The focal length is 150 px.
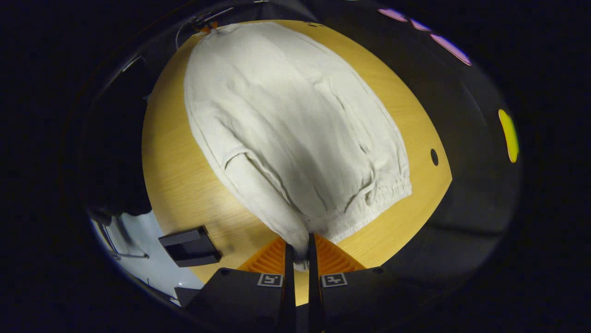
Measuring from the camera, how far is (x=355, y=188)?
0.180 meters

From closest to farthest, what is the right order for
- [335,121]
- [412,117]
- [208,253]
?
1. [208,253]
2. [335,121]
3. [412,117]

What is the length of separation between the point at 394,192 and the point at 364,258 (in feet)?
0.437

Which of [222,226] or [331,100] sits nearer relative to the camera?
[222,226]

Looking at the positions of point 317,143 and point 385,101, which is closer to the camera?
point 317,143

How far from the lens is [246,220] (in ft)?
0.516

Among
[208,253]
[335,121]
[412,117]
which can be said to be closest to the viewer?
[208,253]

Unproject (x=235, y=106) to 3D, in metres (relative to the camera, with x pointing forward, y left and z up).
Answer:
(0.158, 0.076, 0.090)

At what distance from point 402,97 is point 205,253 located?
557mm

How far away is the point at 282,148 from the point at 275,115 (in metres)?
0.052

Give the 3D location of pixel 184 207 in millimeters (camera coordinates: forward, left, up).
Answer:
(139, 139, -52)

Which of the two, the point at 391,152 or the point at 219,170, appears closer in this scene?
the point at 219,170

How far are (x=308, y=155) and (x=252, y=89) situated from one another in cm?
13.1

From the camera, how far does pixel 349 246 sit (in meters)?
0.181

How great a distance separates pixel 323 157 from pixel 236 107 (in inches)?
5.11

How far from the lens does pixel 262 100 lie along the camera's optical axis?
0.566 ft

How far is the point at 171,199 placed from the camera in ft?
0.447

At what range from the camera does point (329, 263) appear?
0.073 meters

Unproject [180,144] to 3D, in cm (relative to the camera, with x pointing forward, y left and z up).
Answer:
(14.9, 15.4, 3.8)

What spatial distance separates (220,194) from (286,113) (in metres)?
0.139

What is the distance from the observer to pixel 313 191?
0.167 metres

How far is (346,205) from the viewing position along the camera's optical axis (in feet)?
0.567

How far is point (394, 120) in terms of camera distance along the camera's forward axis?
0.247 meters
